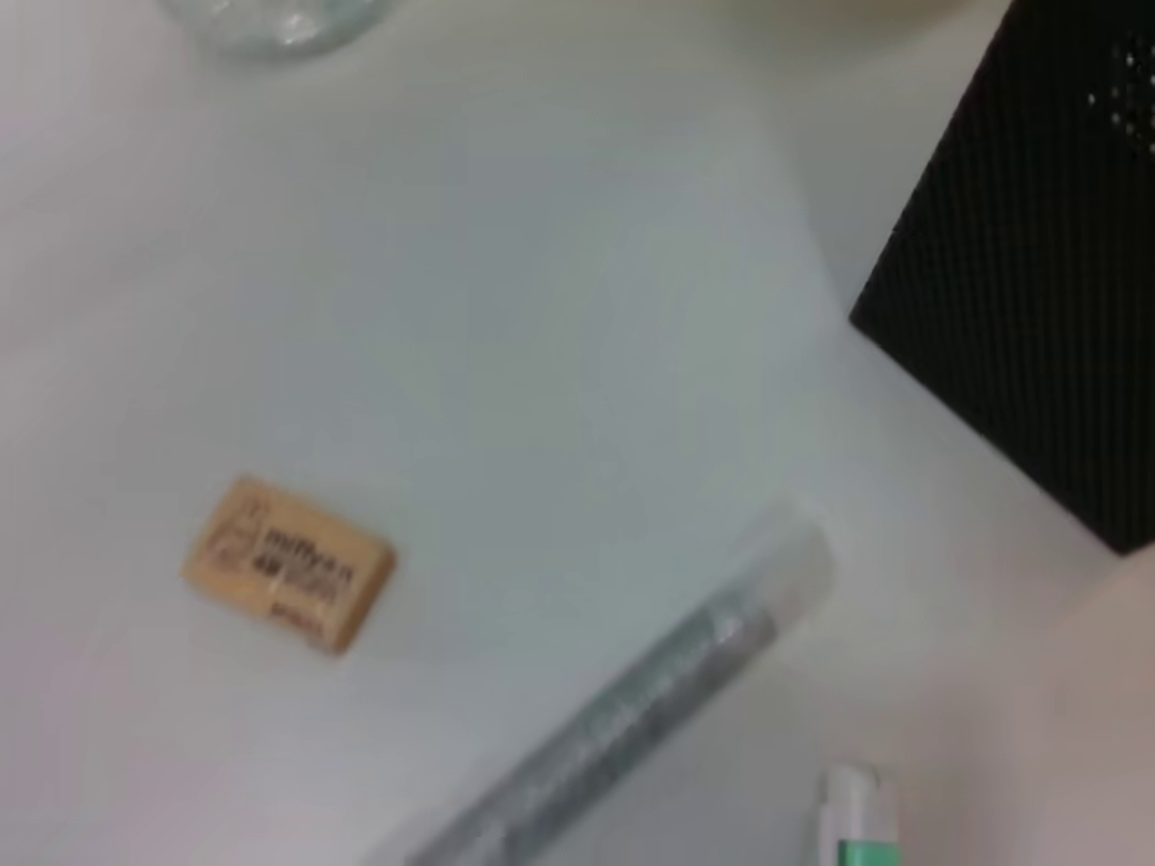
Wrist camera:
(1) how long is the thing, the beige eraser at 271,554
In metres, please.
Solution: 0.033 metres
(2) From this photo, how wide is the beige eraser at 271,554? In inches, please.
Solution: 0.8 inches
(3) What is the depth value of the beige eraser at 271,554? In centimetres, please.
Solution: 20.0 centimetres
